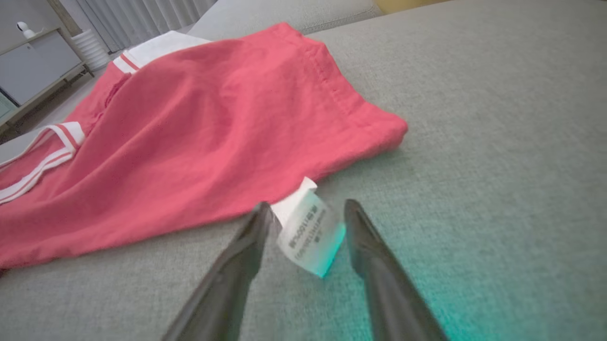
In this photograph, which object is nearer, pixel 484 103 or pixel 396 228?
pixel 396 228

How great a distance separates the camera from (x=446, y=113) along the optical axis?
5.46 inches

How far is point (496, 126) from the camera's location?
4.93 inches

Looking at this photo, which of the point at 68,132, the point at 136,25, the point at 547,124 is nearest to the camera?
the point at 547,124

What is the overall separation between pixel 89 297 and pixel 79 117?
163mm

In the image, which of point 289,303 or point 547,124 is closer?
point 289,303

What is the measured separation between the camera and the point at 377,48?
0.711 ft

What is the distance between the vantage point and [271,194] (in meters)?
0.12

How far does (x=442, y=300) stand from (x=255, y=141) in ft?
0.39

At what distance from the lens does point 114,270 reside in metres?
0.12

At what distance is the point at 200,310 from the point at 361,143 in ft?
0.33

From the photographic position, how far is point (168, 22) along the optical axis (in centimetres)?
299.6

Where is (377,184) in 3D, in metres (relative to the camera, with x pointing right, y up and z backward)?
(0.037, 0.003, -0.119)

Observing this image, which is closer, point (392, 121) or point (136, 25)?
point (392, 121)

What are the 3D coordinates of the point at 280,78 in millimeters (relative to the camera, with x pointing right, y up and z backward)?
(-16, 76, -159)

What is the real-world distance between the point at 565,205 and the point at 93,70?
3.74m

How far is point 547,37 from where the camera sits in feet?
0.57

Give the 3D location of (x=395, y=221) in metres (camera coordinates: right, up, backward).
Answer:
(0.042, -0.014, -0.106)

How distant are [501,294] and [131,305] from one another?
0.520ft

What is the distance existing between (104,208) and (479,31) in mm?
324

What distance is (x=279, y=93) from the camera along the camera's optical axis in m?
0.15

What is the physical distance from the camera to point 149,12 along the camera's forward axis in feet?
9.49

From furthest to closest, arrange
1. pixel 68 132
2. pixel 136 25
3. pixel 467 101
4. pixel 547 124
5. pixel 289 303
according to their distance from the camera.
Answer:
pixel 136 25 > pixel 68 132 > pixel 467 101 > pixel 547 124 > pixel 289 303
